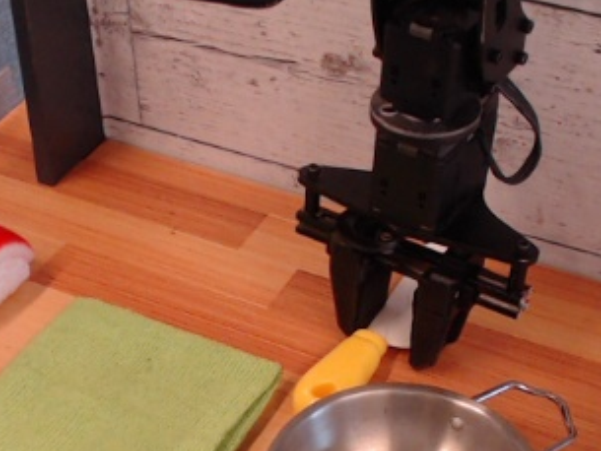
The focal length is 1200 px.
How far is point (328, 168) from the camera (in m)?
0.482
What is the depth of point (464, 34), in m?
0.399
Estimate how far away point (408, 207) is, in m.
0.448
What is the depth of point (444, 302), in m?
0.461
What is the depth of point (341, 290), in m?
0.489
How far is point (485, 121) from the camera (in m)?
0.450
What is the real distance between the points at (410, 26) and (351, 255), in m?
0.100
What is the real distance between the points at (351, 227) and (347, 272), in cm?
1.8
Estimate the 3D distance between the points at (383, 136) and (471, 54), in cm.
4.4
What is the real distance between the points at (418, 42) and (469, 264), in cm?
8.9
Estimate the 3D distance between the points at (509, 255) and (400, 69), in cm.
7.9
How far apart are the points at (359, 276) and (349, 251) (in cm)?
1.6
